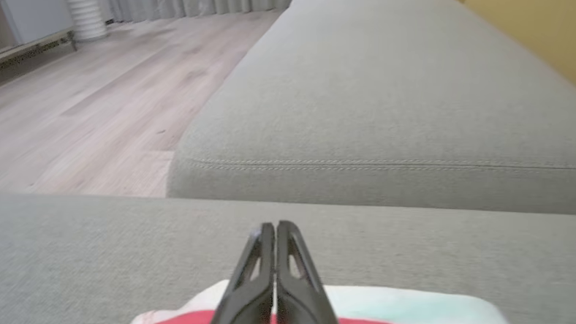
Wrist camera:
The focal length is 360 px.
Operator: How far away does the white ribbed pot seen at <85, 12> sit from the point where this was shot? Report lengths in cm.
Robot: about 277.7 centimeters
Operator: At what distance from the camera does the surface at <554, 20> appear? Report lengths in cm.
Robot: about 66.0 centimeters
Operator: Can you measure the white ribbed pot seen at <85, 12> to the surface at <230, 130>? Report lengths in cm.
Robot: about 295.6 centimeters
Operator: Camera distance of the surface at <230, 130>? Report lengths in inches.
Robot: about 17.8 inches
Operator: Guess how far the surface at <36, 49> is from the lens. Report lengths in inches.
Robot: about 104.3 inches
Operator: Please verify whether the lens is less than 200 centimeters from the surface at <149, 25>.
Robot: no
